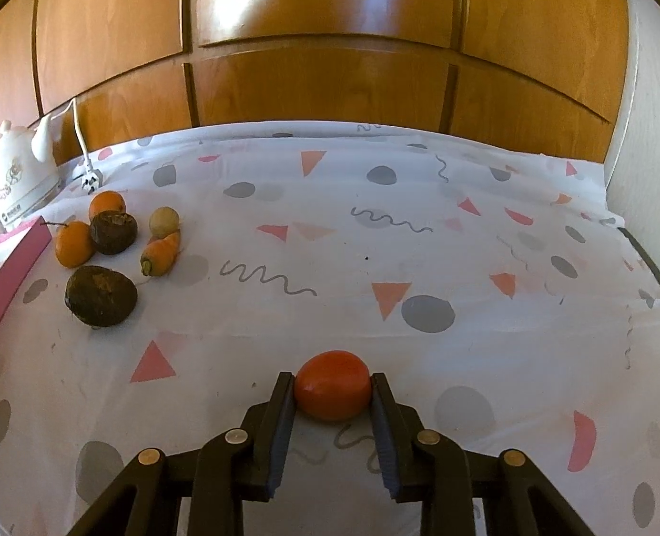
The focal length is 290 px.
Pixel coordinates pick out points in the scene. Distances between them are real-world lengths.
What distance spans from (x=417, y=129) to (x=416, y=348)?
0.361 meters

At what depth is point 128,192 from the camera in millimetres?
267

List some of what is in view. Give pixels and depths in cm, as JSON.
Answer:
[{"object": "carrot", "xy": [162, 253], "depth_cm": 17.1}, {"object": "red tomato", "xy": [333, 384], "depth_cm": 10.2}, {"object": "small pale fruit", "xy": [165, 222], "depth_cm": 20.1}]

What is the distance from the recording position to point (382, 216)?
235mm

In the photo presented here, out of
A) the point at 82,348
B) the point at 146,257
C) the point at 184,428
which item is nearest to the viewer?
the point at 184,428

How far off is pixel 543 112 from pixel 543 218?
255 millimetres

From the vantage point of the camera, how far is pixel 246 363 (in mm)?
128

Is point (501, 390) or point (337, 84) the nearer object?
point (501, 390)

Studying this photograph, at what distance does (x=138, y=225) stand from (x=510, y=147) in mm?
529

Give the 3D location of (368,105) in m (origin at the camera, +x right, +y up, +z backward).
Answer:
(0.055, 0.241, -0.382)

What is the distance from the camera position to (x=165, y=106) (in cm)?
36.5

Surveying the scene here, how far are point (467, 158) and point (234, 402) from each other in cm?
39.6

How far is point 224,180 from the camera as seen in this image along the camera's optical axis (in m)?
0.277

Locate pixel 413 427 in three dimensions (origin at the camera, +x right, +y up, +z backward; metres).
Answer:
(0.026, -0.049, -0.079)

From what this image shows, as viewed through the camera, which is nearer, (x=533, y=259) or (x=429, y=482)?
(x=429, y=482)

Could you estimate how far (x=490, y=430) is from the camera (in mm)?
102

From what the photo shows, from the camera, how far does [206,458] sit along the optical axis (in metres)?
0.060

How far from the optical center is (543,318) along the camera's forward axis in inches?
6.06
